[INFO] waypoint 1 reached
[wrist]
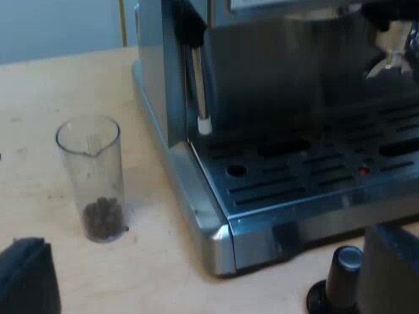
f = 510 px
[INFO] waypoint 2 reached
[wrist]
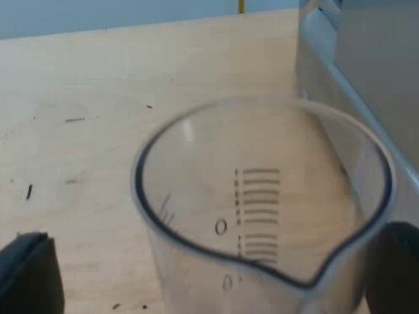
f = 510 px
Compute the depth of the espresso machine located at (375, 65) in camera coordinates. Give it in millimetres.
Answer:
223 mm
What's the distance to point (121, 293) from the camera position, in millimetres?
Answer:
219 mm
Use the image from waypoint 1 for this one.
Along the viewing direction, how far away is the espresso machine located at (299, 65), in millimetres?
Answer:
492 mm
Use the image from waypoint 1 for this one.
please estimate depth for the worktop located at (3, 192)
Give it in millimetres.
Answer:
523 mm
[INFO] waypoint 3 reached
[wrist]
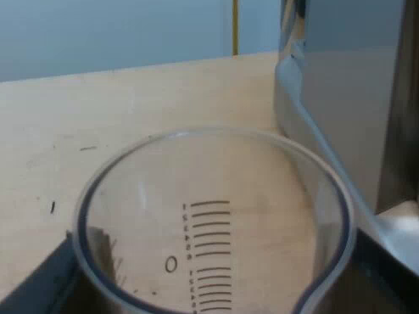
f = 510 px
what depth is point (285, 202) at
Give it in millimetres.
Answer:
118 mm
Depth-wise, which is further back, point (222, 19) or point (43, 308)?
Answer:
point (222, 19)
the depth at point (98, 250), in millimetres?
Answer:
108 mm
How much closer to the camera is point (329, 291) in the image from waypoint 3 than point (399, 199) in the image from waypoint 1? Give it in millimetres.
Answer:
358 mm
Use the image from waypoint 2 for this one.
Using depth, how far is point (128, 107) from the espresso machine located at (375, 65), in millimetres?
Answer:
171 mm
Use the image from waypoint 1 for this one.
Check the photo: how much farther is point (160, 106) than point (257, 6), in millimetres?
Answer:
182 mm
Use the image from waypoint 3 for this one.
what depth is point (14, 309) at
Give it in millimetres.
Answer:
83 mm
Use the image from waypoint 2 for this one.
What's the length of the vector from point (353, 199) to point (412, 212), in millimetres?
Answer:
55 mm
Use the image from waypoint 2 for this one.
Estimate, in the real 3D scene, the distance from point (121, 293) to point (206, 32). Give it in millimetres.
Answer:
267 mm
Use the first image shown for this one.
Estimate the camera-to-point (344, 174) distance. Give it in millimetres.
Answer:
466 mm
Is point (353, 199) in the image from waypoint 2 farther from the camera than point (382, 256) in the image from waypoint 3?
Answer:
yep
